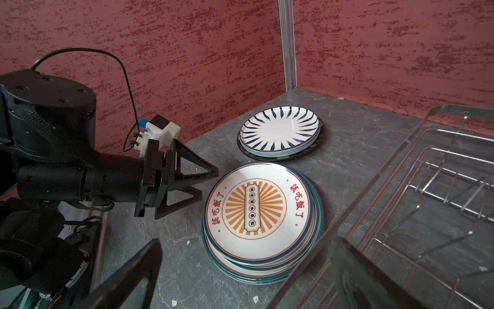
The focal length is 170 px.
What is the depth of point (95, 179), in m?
0.195
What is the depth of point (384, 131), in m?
0.400
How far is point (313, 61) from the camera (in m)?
0.623
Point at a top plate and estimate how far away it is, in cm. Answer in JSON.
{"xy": [280, 128], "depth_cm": 46.2}
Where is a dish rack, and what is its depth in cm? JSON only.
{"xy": [419, 224], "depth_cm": 24.2}
